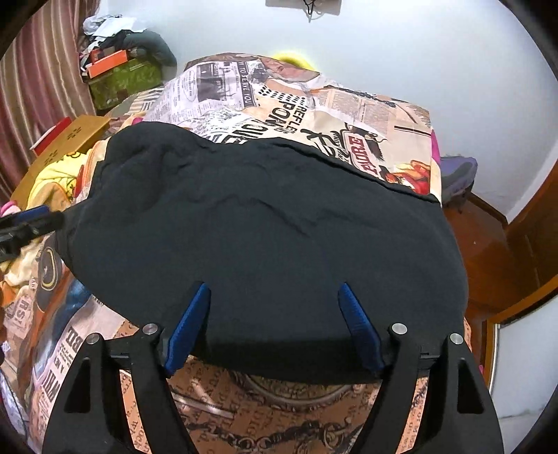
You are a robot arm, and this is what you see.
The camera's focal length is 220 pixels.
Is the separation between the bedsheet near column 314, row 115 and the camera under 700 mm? Yes
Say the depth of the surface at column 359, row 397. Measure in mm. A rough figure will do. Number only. 111
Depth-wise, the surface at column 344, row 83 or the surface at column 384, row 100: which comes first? surface at column 384, row 100
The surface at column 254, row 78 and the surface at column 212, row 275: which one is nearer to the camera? surface at column 212, row 275
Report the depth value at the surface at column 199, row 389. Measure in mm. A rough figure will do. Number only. 108
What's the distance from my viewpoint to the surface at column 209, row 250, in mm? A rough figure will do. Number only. 133
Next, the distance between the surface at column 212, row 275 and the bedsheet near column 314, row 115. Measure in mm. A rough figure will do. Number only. 438
